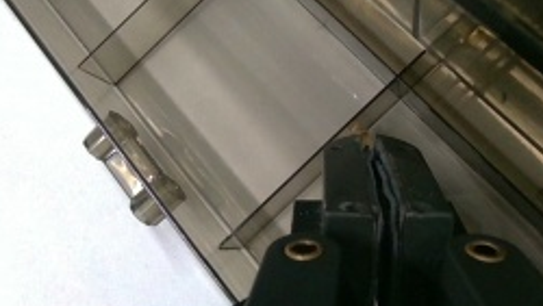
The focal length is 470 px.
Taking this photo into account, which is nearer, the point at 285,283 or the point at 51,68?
the point at 285,283

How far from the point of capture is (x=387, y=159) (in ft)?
0.304

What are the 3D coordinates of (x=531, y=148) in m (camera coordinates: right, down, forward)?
(0.070, -0.001, 0.121)

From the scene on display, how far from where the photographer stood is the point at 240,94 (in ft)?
0.492

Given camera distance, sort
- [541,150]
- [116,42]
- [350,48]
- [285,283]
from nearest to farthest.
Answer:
[285,283], [541,150], [350,48], [116,42]

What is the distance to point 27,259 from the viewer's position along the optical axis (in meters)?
0.161

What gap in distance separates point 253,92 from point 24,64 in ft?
0.291

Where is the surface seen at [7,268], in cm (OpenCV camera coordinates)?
(-8.5, 3.7, 16.3)

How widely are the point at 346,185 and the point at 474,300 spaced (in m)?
0.032

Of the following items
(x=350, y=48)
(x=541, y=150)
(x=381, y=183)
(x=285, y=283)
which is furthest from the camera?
(x=350, y=48)

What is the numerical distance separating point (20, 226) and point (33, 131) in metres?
0.033

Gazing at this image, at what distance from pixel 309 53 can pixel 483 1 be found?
0.278ft

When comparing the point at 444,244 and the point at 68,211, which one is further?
the point at 68,211

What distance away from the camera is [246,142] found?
146 millimetres

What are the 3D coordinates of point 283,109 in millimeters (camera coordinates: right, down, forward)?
(4, -13, 145)

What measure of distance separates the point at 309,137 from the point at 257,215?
2.9cm

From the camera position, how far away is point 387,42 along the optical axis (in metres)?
0.138

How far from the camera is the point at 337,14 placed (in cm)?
14.5

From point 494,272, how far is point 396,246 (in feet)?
0.052

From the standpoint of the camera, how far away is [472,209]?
4.83 inches

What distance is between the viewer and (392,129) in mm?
134

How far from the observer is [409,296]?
74 millimetres
